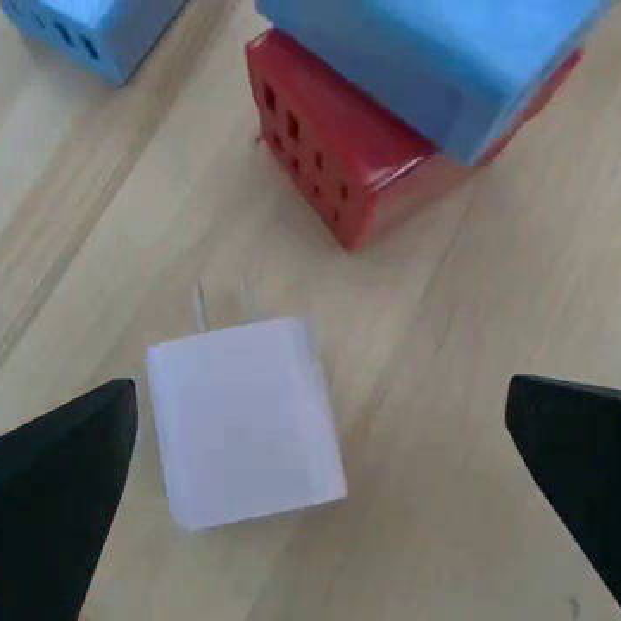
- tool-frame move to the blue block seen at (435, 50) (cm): right by 1.4, up by 6.3, forward by 0.0
